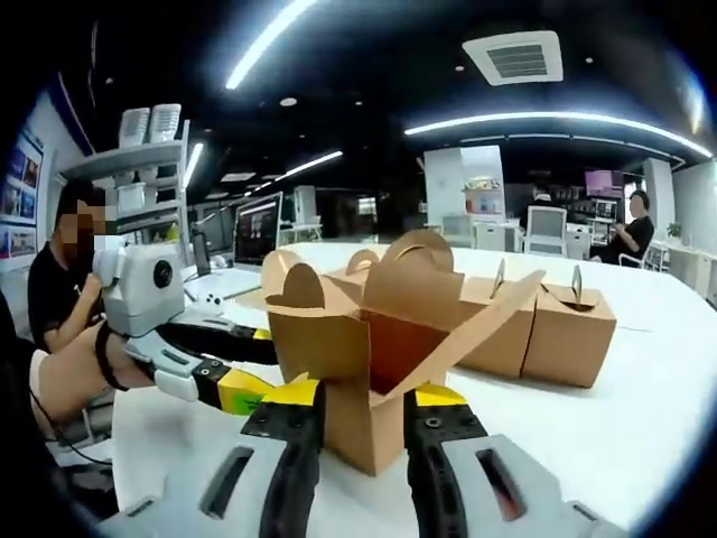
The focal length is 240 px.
Q: distance camera point <482, 286>
[A] 252mm
[B] 461mm
A: A
Q: distance camera point <501, 294>
[A] 470mm
[B] 221mm
A: B
Q: distance camera point <275, 124>
[A] 1406mm
[B] 3071mm
[C] 295mm
[D] 644mm
A: B
Q: distance camera point <199, 280>
[A] 718mm
[B] 418mm
A: A
Q: distance camera point <394, 152>
[A] 4781mm
[B] 8813mm
A: A
